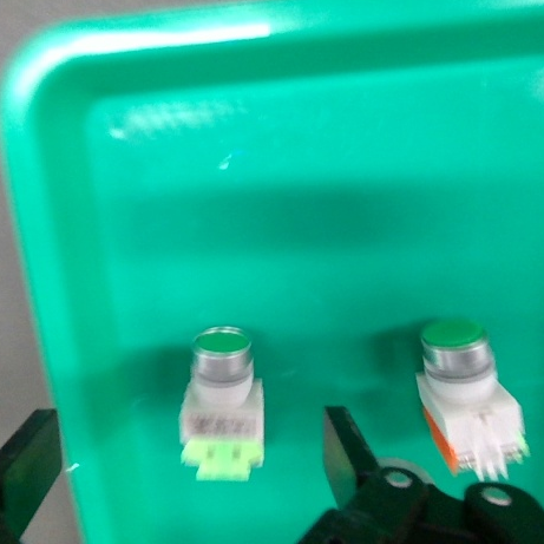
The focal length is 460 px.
Lateral offset direction of the green tray located at (313, 155) relative to the TCP: left or right? -> Right.
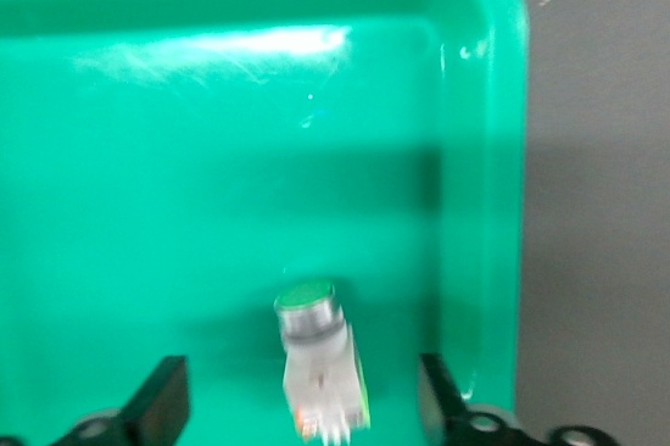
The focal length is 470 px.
Lateral offset direction of the green tray located at (184, 160) relative to the TCP: left or right? -> Left.
